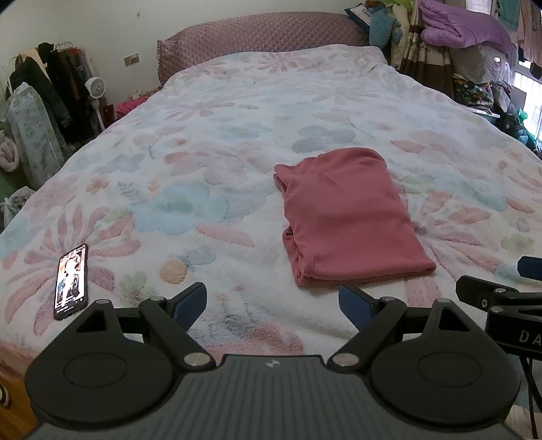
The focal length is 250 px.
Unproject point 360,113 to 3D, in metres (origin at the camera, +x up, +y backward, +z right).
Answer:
(0.372, -0.738, 0.293)

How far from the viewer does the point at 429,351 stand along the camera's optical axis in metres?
0.055

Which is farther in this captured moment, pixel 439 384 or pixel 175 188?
pixel 175 188

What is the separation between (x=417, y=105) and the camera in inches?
31.62

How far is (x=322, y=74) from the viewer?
4.382 ft

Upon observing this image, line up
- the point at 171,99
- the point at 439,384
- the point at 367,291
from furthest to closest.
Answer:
1. the point at 171,99
2. the point at 367,291
3. the point at 439,384

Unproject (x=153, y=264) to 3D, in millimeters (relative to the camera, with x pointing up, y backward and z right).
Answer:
(-49, -295, -151)

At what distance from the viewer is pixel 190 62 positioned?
170.1 centimetres

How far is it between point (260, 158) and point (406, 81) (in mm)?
1132

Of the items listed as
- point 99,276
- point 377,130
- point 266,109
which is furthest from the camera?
point 266,109

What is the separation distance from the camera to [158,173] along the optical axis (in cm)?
54.0

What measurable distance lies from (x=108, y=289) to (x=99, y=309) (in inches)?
10.71

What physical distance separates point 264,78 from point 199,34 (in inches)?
37.73

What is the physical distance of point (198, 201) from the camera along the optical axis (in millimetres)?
435

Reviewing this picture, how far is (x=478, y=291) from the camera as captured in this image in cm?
11.7

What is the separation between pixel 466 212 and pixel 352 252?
0.252 meters

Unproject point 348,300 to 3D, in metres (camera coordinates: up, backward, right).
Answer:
(-0.041, -0.130, 0.042)

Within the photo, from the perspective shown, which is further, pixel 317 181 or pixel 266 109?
pixel 266 109

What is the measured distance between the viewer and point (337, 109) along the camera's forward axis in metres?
0.770

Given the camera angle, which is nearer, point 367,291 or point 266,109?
point 367,291

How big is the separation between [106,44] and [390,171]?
2873 mm

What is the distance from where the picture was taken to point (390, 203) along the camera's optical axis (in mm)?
334

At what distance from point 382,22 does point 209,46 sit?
148.5cm
